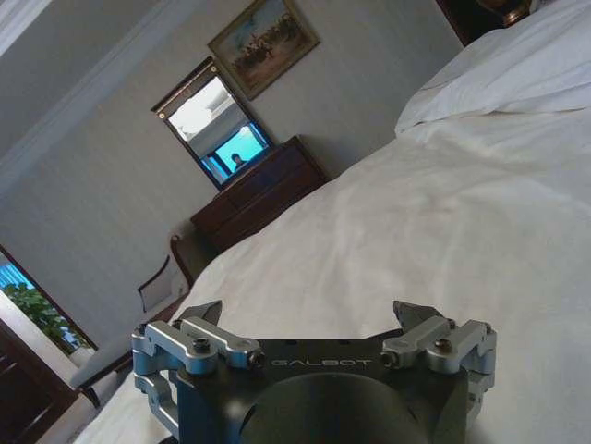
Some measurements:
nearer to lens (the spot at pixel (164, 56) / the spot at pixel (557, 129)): The spot at pixel (557, 129).
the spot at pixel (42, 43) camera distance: 2.53 m.
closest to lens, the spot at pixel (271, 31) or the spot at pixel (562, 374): The spot at pixel (562, 374).
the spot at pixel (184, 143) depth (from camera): 3.40 m.
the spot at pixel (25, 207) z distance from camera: 3.72 m.
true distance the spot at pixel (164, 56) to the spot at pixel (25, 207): 2.15 m.
